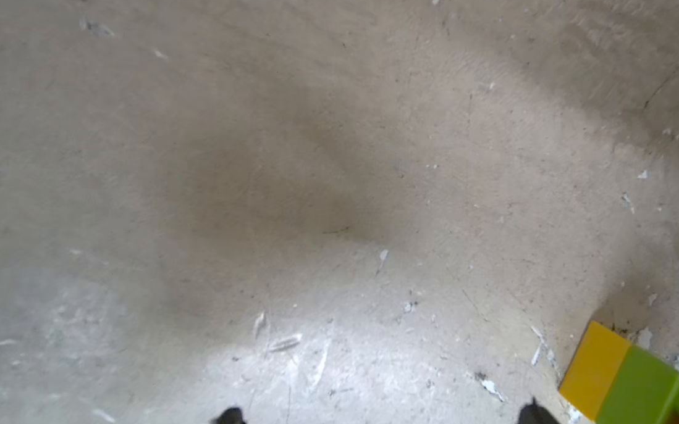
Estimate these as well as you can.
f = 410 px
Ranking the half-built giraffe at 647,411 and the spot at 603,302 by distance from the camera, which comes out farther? the spot at 603,302
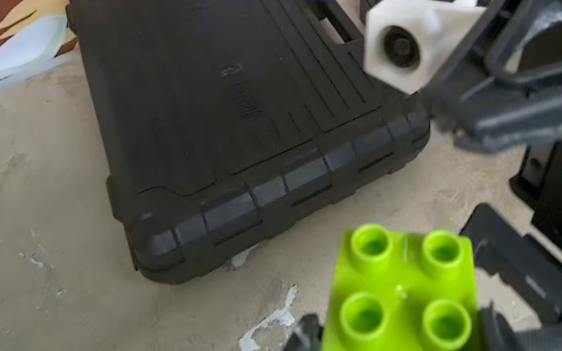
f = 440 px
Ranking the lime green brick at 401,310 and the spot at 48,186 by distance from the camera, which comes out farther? the spot at 48,186
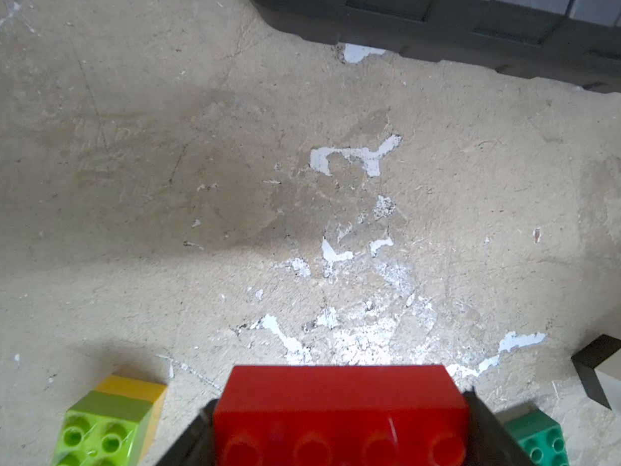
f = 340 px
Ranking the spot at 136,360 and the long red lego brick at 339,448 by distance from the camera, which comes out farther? the spot at 136,360
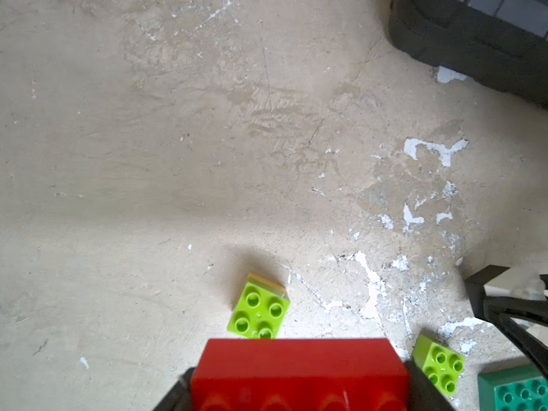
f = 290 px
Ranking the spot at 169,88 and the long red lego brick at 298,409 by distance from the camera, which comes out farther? the spot at 169,88
